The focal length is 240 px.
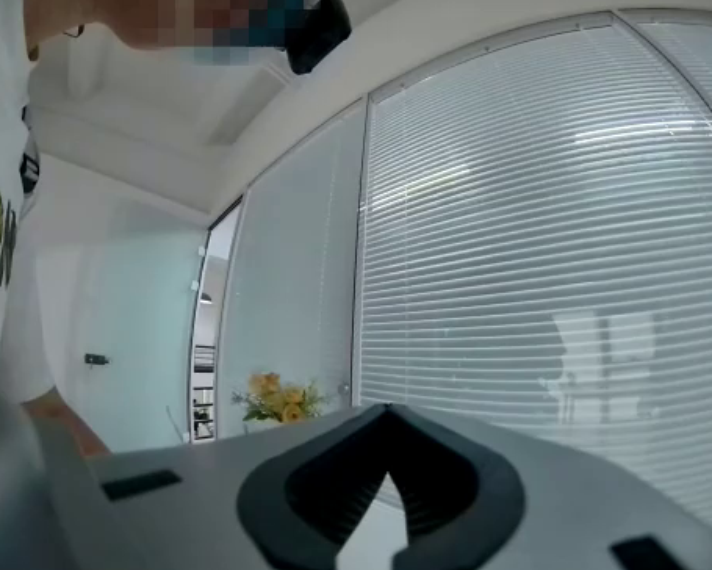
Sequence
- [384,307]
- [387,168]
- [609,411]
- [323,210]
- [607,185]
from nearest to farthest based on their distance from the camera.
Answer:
[609,411]
[607,185]
[384,307]
[387,168]
[323,210]

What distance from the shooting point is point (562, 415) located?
0.304 meters

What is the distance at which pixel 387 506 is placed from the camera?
1.592 ft

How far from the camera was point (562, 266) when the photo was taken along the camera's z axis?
35.8 cm

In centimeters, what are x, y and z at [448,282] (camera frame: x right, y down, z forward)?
(21.7, -0.6, 52.9)

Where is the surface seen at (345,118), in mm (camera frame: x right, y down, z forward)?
(-80, -784, 1003)

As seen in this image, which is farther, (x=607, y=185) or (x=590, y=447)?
(x=607, y=185)

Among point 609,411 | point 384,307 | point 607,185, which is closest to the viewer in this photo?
point 609,411

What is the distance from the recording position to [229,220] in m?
1.945

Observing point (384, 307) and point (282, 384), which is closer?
point (282, 384)

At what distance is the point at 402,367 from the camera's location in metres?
0.565

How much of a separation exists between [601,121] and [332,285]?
0.908 meters

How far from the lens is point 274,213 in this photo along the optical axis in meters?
1.201

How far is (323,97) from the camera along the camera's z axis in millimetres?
1189

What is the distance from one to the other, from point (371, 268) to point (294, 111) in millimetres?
1383

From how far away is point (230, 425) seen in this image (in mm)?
1125

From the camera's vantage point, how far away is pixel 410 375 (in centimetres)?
54.5

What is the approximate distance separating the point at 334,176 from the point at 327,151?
19.2 cm

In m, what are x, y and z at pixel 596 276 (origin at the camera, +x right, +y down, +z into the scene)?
(0.452, -0.020, 0.306)

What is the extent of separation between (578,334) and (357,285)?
58.2 centimetres

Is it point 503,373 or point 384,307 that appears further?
point 384,307

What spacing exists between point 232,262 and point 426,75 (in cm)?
140.4

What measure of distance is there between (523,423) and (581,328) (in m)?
0.224
